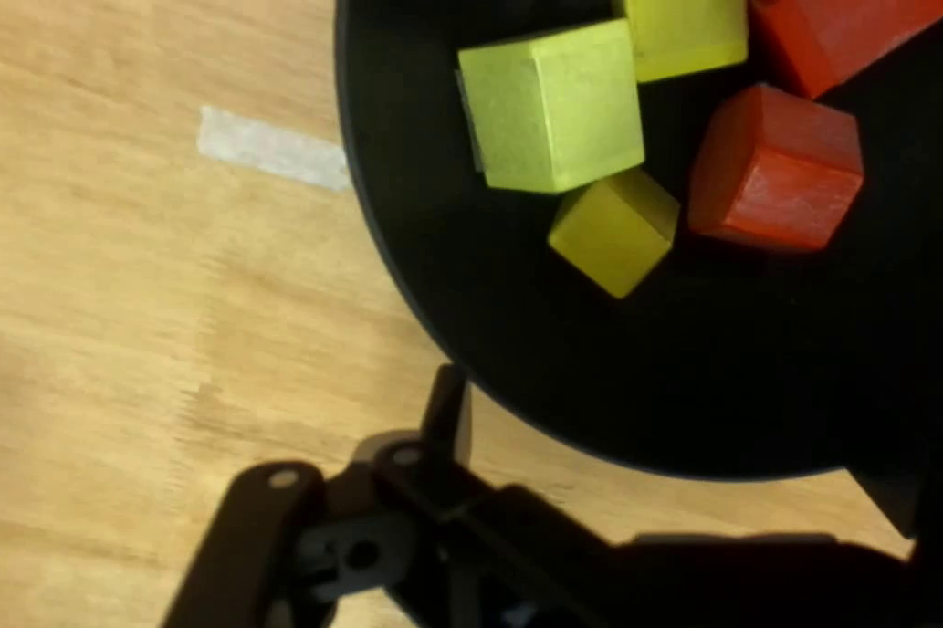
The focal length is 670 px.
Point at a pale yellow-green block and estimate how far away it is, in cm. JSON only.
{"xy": [540, 153], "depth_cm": 15.3}
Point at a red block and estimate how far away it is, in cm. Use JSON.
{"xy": [776, 179], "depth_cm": 15.6}
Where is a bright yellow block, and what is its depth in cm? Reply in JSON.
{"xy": [691, 33], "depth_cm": 16.0}
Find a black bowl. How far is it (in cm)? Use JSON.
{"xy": [719, 377], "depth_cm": 18.0}
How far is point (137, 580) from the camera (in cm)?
25.2
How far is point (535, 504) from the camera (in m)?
0.093
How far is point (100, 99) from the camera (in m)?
0.181
